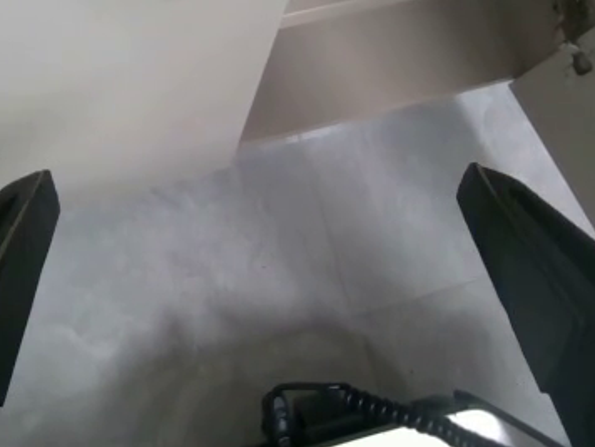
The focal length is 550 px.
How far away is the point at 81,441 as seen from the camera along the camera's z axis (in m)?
0.668

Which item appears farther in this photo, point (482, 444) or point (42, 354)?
point (42, 354)

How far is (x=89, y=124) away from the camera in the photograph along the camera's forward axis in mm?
354

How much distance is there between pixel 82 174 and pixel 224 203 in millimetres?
301

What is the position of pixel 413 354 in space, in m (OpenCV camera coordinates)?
(0.158, 0.182, 0.788)

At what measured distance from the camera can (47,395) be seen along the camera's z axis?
2.178 ft

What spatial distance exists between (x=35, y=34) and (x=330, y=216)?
58.1 centimetres

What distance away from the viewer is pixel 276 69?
66.8cm

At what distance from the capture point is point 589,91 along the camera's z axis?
633mm

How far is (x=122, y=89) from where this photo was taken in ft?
1.055

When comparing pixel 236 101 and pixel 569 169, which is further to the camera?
pixel 569 169

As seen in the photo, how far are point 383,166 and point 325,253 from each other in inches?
6.17

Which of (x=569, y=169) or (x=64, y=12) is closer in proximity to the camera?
(x=64, y=12)

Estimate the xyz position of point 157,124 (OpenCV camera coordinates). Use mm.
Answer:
(-108, -76, 403)

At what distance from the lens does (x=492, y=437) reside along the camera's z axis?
55.0 cm

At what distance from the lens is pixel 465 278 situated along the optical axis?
0.821 meters

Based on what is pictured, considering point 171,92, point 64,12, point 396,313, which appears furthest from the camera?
point 396,313

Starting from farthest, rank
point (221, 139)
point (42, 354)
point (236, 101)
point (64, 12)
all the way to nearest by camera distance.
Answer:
point (42, 354), point (221, 139), point (236, 101), point (64, 12)

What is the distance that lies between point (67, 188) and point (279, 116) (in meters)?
0.278

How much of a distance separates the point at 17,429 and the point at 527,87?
0.772 meters

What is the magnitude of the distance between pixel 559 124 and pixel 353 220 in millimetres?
278

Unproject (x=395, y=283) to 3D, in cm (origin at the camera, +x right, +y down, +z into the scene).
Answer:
(13.4, 8.5, 79.3)

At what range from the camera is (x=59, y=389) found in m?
0.669
